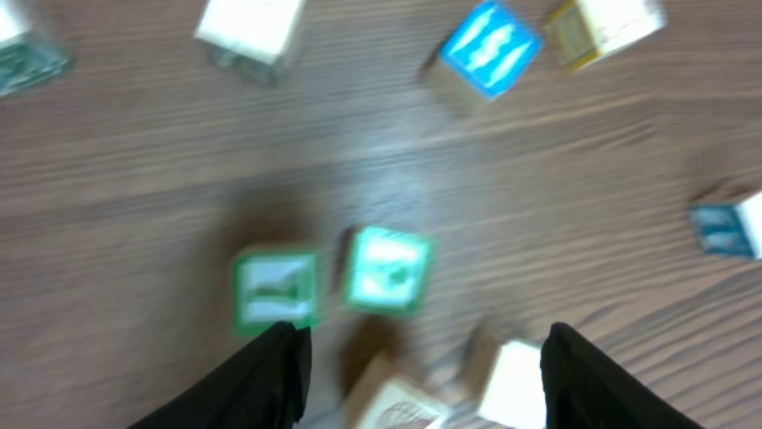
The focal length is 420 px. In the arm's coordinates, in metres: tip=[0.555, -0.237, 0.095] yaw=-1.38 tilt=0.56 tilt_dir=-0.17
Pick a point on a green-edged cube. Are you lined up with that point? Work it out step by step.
Green-edged cube: at (391, 254)
Going straight down, the gripper lands at: (372, 297)
Offset right in the image ≈ 0.007 m
Offset up in the image ≈ 0.017 m
Image right, in the arm's axes = (cos(yaw), sin(yaw)) = (cos(-1.38), sin(-1.38)) = (0.190, -0.982)
Image up, in the arm's axes = (-sin(yaw), cos(yaw)) = (0.982, 0.190)
Move = offset right · image right + offset up · image up = 0.007 · (0.190, -0.982) + 0.017 · (0.982, 0.190) = (0.018, -0.004) m
Goal = tip + move = (0.555, -0.237) + (0.018, -0.004) = (0.573, -0.241) m
Length of the move = √(0.018² + (-0.004)²) = 0.018 m
Lined up (within 0.02 m)? 0.018 < 0.02, so yes
